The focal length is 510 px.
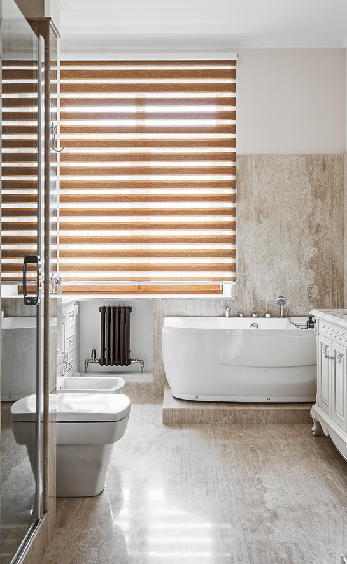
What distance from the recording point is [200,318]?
4543mm

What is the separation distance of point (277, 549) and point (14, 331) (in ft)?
4.58

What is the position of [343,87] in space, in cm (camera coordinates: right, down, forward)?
(151, -172, 452)

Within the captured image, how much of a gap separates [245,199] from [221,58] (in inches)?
49.7

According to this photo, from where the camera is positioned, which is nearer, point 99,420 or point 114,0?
point 99,420

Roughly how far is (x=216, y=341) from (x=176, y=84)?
236 centimetres

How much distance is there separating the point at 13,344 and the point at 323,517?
5.49ft

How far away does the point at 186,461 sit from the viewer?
3060 millimetres

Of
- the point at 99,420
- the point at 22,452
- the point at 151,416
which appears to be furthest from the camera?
the point at 151,416

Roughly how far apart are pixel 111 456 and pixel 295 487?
3.31 feet

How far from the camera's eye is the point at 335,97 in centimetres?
453

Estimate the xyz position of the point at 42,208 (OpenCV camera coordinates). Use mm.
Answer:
(-524, -296, 2047)

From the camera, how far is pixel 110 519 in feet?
7.68

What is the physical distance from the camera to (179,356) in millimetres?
3942

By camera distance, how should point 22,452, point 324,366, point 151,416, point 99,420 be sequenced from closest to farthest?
1. point 22,452
2. point 99,420
3. point 324,366
4. point 151,416

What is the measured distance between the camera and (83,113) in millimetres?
4568

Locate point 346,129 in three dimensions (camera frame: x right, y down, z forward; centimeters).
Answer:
(152, -134, 446)

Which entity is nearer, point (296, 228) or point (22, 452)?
point (22, 452)

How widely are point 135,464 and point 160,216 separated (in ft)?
7.55

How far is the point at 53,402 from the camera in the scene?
215 centimetres

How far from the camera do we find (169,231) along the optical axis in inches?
181

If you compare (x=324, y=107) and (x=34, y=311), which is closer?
(x=34, y=311)

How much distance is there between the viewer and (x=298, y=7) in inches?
152
